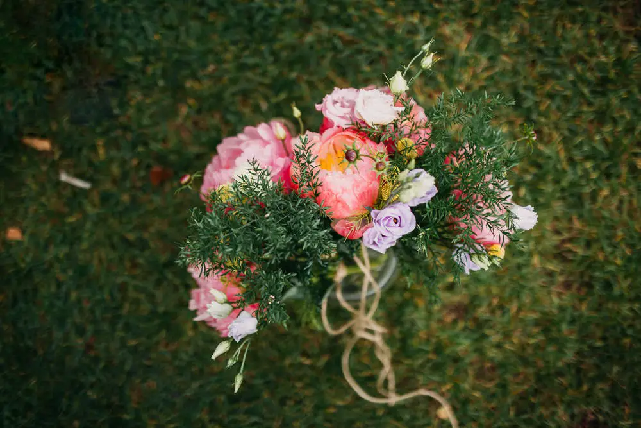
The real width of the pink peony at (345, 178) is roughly 10.9 centimeters.
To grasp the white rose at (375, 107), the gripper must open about 4.2 centimeters.
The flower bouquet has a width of 34.2 centimeters.
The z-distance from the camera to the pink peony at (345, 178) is 55.7 centimeters.
